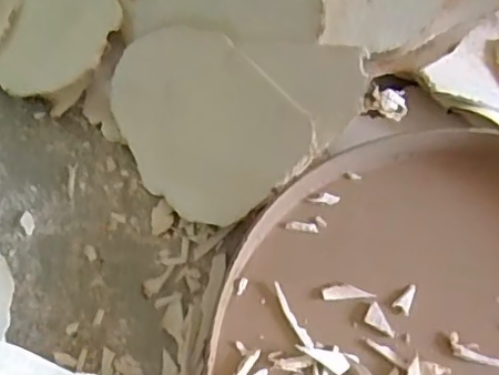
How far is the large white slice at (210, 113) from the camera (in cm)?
41.5
